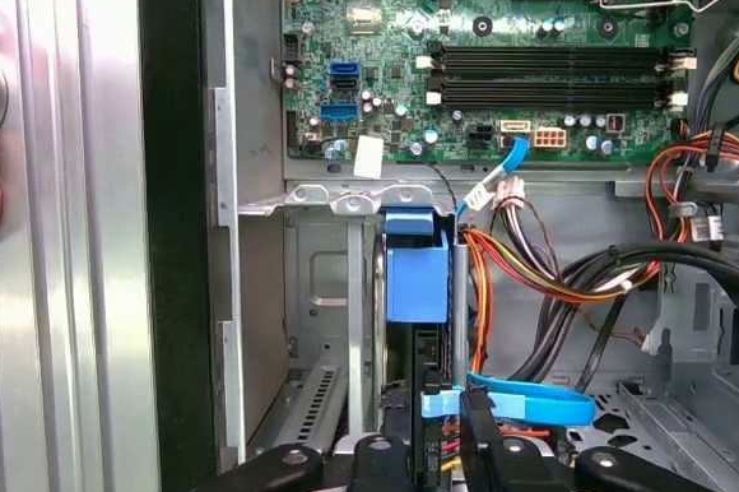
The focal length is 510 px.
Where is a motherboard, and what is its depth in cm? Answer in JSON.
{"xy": [447, 36], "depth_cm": 30.3}
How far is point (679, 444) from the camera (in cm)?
25.2
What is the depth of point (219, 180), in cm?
16.3
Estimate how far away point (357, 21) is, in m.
0.304
